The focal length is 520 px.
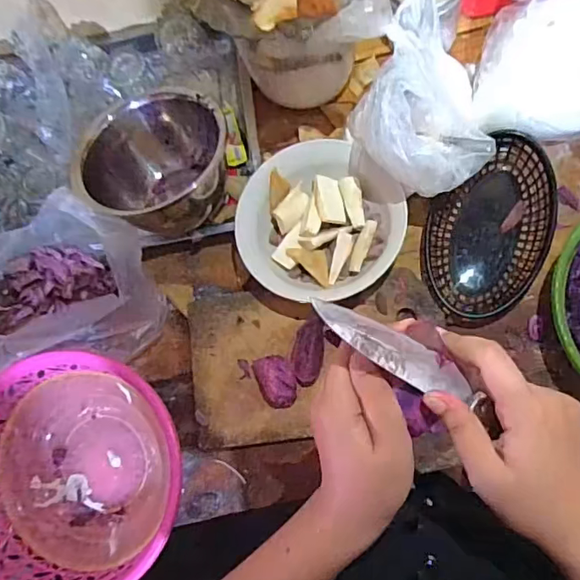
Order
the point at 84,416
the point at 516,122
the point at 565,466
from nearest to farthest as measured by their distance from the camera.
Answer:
the point at 565,466 → the point at 516,122 → the point at 84,416

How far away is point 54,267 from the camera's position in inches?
25.19

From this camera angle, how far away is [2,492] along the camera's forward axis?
1.974ft

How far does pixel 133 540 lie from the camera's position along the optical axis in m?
0.571

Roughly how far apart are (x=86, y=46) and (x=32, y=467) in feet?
1.607

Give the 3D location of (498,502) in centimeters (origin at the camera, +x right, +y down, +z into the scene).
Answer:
(11.9, 12.2, 27.2)

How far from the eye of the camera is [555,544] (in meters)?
0.265

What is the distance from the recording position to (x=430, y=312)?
57.7 cm

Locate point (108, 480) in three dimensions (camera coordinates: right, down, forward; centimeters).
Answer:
(-20.6, 22.4, 60.9)

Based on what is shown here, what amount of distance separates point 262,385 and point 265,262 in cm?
14.0

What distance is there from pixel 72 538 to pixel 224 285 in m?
0.341

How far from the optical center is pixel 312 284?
59.8cm

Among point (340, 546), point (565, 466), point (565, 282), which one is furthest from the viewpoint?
point (565, 282)

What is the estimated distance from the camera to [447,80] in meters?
0.628

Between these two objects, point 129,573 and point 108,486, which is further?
point 108,486

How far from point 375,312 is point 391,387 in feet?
0.975

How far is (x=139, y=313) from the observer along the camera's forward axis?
0.580 metres

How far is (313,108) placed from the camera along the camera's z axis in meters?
0.670

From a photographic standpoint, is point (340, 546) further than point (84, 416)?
No

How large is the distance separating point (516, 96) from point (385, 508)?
46.6 centimetres

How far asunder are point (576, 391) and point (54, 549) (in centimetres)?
61.3

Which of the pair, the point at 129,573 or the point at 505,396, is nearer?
the point at 505,396

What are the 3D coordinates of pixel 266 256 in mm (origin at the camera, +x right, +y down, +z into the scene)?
(-23, -35, 604)
